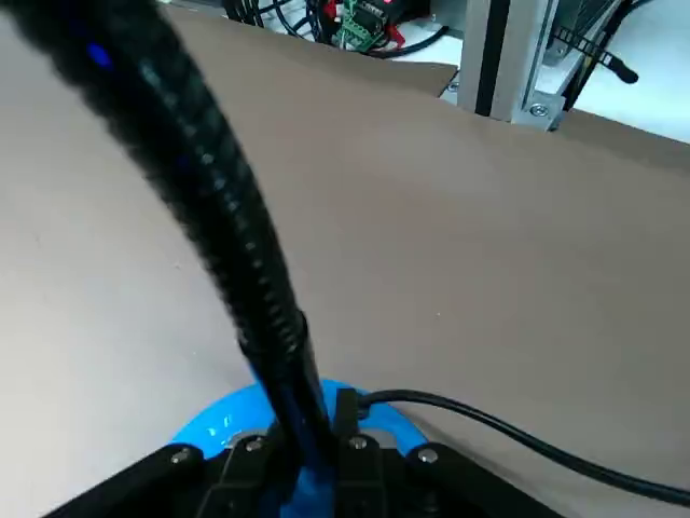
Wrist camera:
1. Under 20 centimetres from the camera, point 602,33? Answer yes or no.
no
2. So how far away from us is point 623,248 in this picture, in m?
0.216 metres
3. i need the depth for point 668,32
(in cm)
32.0 centimetres
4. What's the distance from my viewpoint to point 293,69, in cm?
34.4 centimetres
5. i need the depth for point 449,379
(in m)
0.193 metres
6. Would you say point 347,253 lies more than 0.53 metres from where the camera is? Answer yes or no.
no
